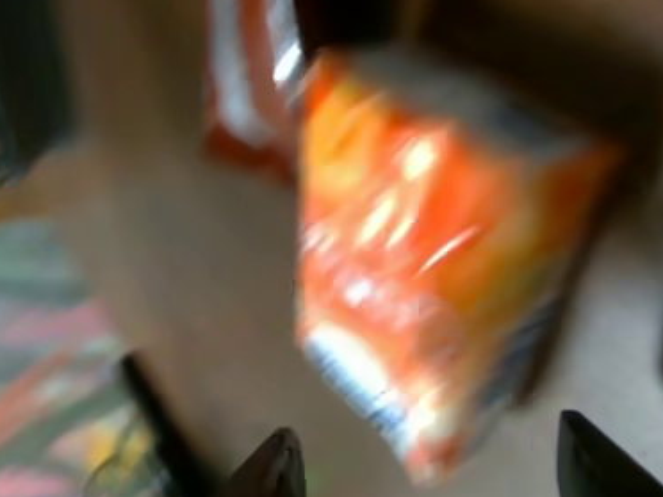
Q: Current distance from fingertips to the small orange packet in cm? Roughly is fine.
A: 5 cm.
